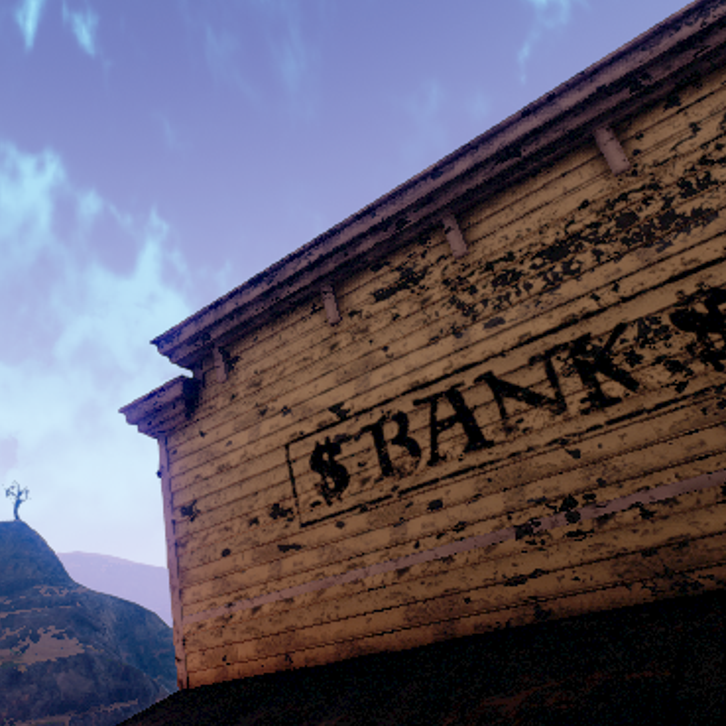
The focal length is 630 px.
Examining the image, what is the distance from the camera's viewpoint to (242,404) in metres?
8.25

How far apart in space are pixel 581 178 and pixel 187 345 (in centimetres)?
542

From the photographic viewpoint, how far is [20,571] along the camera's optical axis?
51695mm

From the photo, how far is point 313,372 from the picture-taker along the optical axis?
7.75 metres

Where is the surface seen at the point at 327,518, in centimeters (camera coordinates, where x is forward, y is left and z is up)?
(713, 44, -176)

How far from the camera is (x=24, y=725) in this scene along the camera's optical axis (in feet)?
100

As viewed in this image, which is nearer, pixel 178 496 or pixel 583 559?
pixel 583 559

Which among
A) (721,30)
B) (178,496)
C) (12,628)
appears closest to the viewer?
(721,30)

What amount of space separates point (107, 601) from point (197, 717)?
53.7m

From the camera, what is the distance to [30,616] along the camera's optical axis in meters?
43.2

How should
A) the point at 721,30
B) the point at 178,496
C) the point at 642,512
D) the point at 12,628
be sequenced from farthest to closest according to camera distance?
1. the point at 12,628
2. the point at 178,496
3. the point at 721,30
4. the point at 642,512

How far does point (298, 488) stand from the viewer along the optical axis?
7.44 metres

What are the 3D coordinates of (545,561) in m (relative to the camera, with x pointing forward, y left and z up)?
(5.85, -1.57, -1.76)

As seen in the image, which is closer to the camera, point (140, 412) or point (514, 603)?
point (514, 603)

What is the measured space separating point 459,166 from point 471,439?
2935 mm

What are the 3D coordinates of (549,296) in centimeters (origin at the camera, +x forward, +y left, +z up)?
(644, -177, 65)

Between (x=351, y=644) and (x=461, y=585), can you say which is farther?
(x=351, y=644)

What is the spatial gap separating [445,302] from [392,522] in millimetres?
2430

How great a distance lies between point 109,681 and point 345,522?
37272 mm

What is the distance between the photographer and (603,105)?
21.1 ft

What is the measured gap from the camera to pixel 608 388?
5.96 meters

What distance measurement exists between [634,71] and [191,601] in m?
7.64

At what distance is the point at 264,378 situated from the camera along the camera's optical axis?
816 cm
